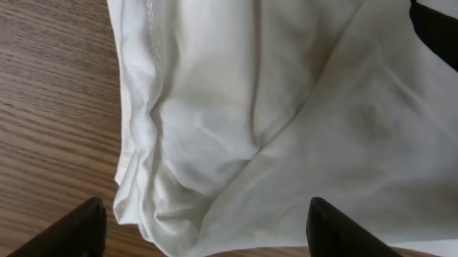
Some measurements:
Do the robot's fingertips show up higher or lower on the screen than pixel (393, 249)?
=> higher
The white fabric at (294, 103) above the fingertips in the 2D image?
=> yes
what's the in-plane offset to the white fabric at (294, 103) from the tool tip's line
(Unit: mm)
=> 43 millimeters to the right, then 1 millimeter up
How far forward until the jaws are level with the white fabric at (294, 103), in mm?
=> around 72 millimeters
